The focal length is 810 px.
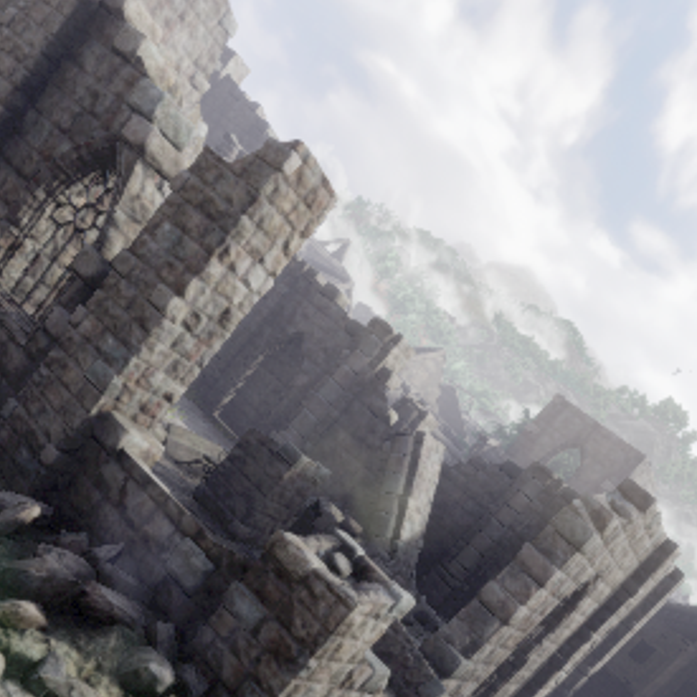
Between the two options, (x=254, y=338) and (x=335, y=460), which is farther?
(x=254, y=338)

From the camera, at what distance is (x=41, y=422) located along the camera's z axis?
36.3 feet

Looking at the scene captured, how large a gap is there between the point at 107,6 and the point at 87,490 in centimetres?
781

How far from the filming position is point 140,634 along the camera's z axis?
8.55 m

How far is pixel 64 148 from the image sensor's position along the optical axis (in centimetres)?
1335

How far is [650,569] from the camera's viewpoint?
20530 mm

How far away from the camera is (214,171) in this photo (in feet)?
37.7

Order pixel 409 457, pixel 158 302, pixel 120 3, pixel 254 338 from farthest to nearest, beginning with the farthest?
pixel 254 338
pixel 409 457
pixel 120 3
pixel 158 302

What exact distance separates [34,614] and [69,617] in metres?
0.75

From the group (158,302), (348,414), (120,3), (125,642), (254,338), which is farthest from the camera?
(254,338)

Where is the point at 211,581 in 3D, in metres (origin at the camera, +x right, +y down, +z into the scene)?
(-1.68, 2.86, 9.44)

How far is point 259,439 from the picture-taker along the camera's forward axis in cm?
1548

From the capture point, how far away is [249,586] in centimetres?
891

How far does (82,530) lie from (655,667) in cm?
3123

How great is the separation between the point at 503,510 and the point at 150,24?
61.9ft

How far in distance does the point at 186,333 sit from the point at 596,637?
15232 mm

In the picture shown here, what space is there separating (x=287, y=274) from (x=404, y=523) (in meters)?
9.76

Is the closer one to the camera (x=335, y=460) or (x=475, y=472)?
(x=335, y=460)

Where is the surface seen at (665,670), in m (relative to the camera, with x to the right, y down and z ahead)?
(12.77, 13.10, 31.81)

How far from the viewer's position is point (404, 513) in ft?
77.4

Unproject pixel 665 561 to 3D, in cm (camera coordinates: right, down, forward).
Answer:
(796, 551, 2051)

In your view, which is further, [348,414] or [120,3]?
[348,414]

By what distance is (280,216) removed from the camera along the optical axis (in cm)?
1148
